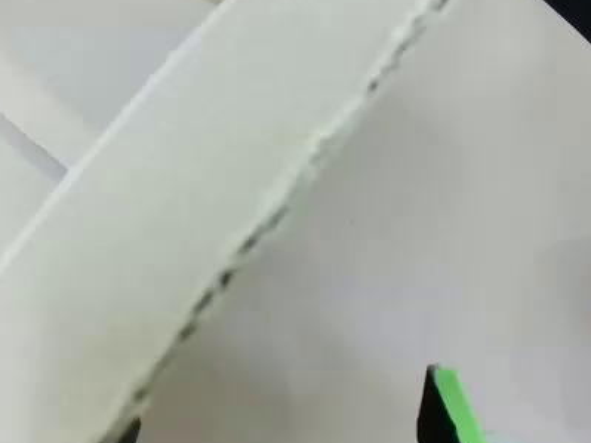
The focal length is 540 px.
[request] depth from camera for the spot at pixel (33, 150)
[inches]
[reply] 9.7
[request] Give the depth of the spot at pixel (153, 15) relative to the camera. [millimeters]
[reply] 271
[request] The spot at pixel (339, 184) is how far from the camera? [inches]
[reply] 10.8
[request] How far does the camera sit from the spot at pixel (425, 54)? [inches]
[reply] 11.8
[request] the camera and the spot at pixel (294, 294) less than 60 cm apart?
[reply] Yep.
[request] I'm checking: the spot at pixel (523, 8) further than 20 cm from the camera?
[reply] Yep.
